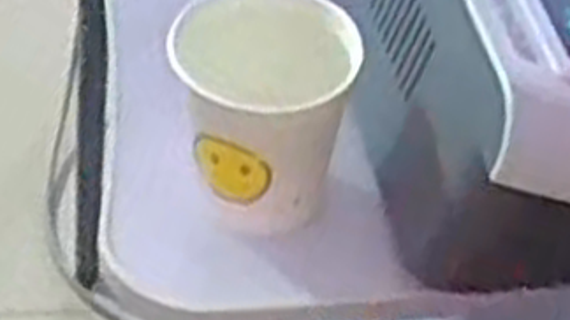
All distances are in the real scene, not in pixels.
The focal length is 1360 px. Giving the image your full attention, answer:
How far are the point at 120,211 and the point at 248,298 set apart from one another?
57 millimetres

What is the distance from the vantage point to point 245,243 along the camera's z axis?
1.668 ft

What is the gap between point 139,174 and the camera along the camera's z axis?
515 mm

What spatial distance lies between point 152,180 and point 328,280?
7.6 cm

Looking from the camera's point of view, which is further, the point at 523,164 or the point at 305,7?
the point at 305,7

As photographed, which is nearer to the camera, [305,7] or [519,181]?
[519,181]

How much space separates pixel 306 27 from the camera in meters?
0.491

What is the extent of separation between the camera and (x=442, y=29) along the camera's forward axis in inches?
18.97

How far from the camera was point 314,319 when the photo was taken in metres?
0.499

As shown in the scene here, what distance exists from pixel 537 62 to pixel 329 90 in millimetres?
73

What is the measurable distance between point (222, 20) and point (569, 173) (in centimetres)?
13.6

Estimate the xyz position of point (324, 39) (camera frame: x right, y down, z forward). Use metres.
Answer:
(0.014, -0.044, 0.489)

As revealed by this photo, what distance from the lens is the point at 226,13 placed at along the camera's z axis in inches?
19.25

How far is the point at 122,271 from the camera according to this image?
0.498 m

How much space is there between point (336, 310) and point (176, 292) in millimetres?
59

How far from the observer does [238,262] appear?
1.649 ft

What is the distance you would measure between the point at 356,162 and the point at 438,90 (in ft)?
0.168

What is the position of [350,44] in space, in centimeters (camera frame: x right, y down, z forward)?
(2.4, -4.1, 48.7)

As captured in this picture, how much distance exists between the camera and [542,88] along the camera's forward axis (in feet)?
1.431

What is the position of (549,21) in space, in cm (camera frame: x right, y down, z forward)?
(9.3, -4.8, 47.3)
